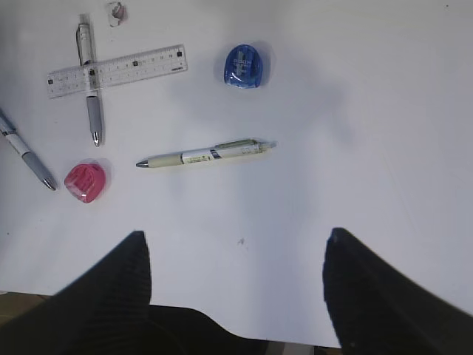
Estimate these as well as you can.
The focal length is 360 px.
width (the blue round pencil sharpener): 3.6 centimeters
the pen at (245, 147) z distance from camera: 36.2 centimeters
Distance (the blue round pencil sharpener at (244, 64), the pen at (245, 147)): 8.1 centimeters
